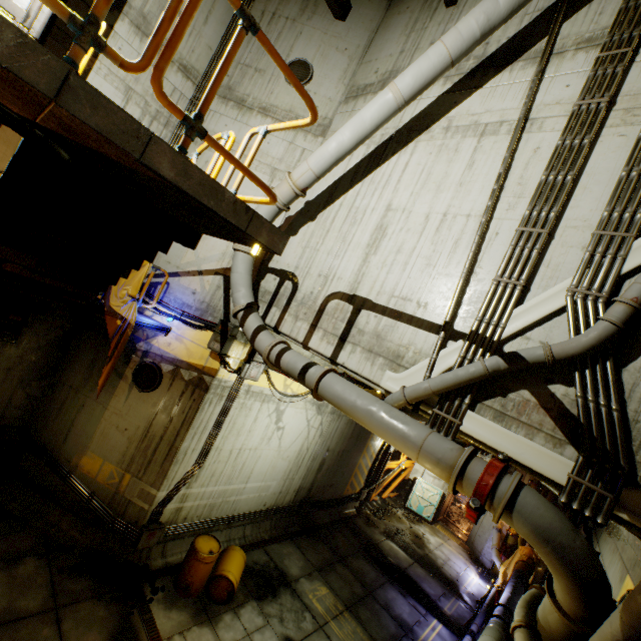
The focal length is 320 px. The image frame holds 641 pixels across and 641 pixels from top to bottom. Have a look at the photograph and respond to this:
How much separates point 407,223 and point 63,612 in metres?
10.7

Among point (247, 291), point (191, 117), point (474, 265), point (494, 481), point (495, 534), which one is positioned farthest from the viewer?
point (495, 534)

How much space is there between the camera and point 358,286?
6484mm

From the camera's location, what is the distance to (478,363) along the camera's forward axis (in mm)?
4387

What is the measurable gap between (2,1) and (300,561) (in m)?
14.5

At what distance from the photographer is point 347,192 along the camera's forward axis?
756cm

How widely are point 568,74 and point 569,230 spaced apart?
2.92 meters

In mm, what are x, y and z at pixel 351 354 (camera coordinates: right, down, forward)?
(579, 636, 6078)

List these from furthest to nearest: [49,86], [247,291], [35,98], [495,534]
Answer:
[495,534], [247,291], [35,98], [49,86]

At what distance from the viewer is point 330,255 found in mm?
7234

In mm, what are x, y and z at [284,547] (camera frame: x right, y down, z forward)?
(-1302, 8306, 11734)

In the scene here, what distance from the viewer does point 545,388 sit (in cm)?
415

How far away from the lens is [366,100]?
8.23 meters

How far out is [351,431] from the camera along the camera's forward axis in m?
14.4

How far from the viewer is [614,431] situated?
356cm

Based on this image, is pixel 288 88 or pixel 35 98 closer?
pixel 35 98

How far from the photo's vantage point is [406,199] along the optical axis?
6.46 m

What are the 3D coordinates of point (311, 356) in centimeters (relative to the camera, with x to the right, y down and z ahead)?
(-29, 121, 1093)

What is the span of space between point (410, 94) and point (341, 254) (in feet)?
10.4

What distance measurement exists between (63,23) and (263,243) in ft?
28.3

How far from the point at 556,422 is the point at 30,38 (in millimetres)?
5774

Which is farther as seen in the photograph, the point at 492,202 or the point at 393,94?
the point at 393,94

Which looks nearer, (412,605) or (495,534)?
(412,605)
